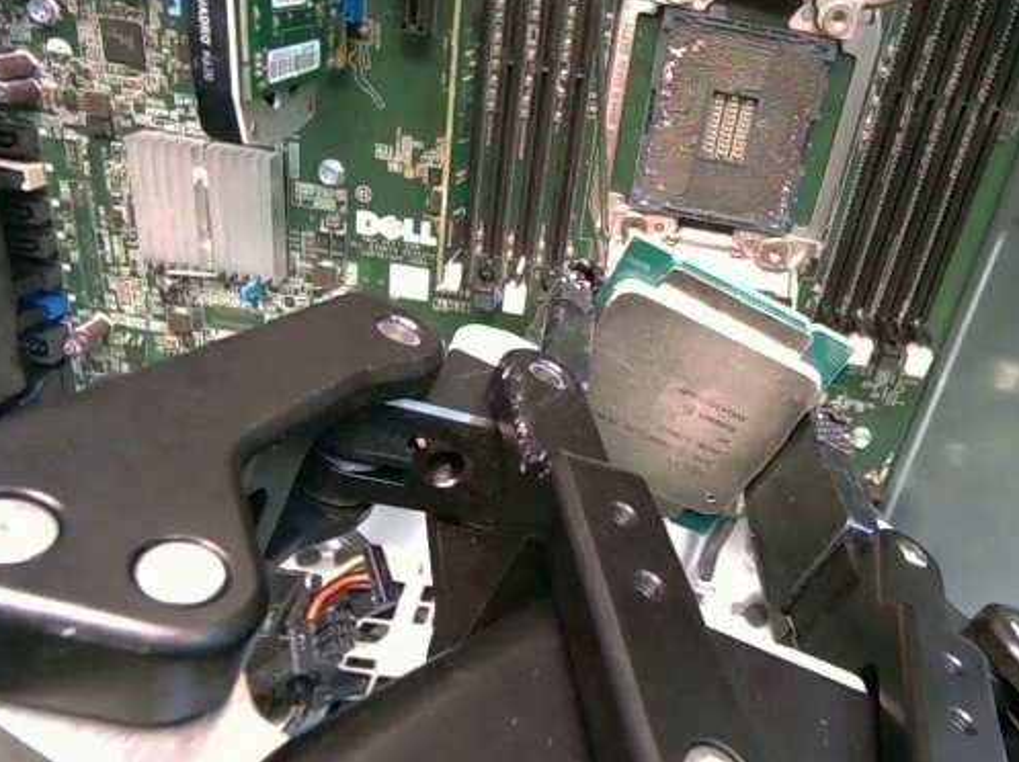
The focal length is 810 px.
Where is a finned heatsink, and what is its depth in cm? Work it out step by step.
Pixel: (208, 197)
Edges: (132, 198), (283, 212)
Size in pixels = √((283 − 132)² + (212 − 198)²) = 152 px
Real size ≈ 4.7 cm
Depth = focal length × real size / size in pixels = 810 × 4.7 / 152 = 25.0 cm
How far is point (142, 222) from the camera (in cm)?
25.7
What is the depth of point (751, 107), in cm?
24.3
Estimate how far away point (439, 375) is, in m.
0.111
